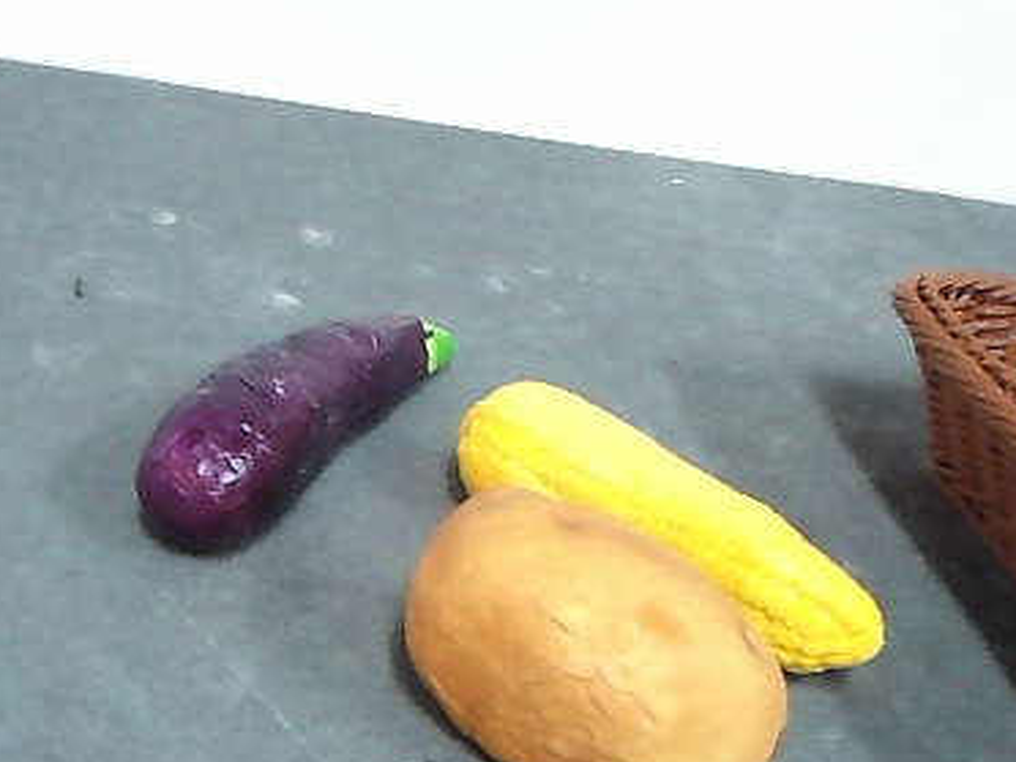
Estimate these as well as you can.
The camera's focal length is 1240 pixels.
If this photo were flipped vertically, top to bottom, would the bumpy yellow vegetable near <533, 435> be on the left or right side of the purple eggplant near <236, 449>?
Right.

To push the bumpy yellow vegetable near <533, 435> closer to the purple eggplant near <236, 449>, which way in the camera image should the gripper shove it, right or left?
Left.

